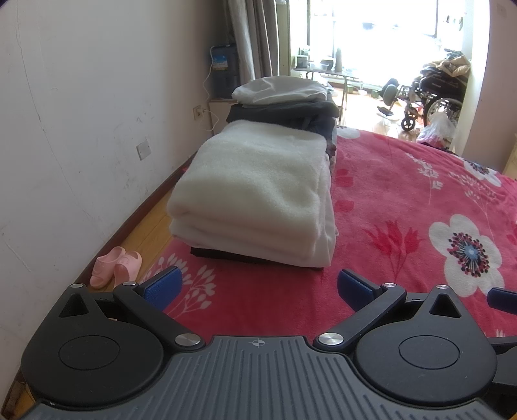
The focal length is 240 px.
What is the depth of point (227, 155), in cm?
35.5
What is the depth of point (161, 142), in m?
1.226
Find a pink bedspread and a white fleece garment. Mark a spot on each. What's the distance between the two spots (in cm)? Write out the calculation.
Pink bedspread: at (422, 217), depth ≈ 47.1 cm
White fleece garment: at (255, 184), depth ≈ 30.7 cm
Gap across the image ≈ 38.7 cm
Depth gap = 47.1 − 30.7 = 16.4 cm
Straight-line distance = √(gap across the image² + depth gap²) = √(38.7² + 16.4²) = 42.0 cm
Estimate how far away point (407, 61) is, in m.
2.224
